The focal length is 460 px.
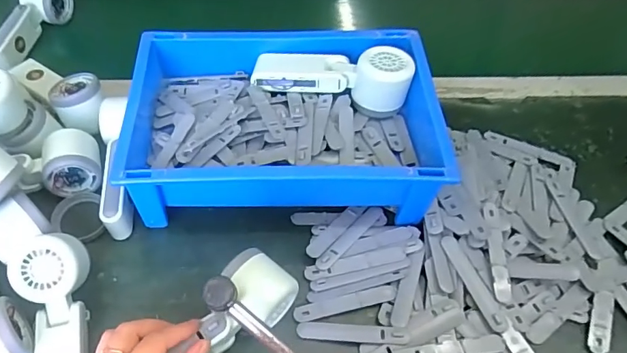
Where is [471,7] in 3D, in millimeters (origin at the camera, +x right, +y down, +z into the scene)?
(420, -456, 1387)

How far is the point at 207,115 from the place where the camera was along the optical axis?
0.47 metres

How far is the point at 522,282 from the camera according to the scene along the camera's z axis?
1.430 feet

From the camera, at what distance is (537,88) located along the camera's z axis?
0.62 meters

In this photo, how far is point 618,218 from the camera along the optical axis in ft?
1.66

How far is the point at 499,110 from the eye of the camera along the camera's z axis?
0.60m

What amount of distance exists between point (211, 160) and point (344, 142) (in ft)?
0.44

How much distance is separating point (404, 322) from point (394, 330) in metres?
0.01

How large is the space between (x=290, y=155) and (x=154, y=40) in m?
0.21

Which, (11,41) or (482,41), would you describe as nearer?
(11,41)

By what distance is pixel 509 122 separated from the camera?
0.59 meters

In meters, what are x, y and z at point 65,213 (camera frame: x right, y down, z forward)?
(-0.264, 0.039, 0.453)

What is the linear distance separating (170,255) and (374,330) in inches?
8.16

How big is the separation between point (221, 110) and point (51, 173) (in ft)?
0.61

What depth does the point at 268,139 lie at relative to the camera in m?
0.46

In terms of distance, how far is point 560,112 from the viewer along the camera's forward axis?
23.70 inches

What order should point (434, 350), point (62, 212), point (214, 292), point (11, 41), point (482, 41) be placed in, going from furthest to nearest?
point (482, 41) > point (11, 41) > point (62, 212) > point (434, 350) > point (214, 292)

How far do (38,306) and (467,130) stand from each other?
1.609 ft

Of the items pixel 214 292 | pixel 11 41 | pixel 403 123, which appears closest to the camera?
pixel 214 292

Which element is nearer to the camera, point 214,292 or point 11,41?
point 214,292

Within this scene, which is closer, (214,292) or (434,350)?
(214,292)

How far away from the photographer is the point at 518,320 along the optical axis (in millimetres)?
411

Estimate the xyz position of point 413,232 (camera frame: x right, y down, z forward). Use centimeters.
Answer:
(9.5, 5.7, 46.4)
